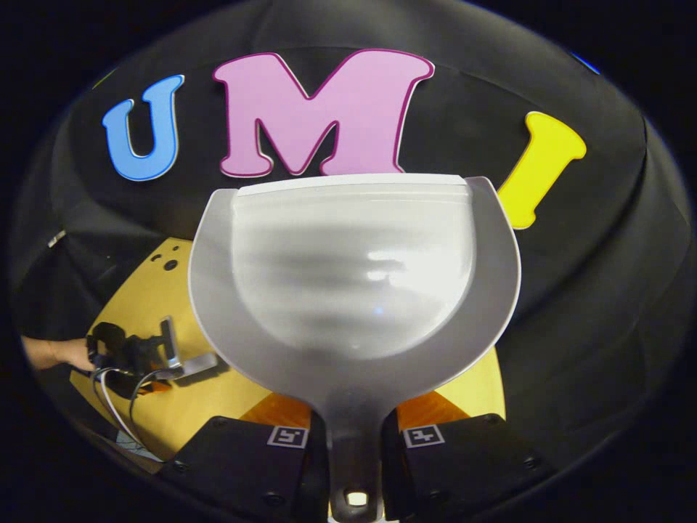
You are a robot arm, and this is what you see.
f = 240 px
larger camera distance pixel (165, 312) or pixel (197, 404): Pixel (165, 312).
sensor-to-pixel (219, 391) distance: 0.33 meters.
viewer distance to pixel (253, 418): 0.07 meters.
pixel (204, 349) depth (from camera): 0.40 meters.
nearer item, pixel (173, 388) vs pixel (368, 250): Pixel (368, 250).
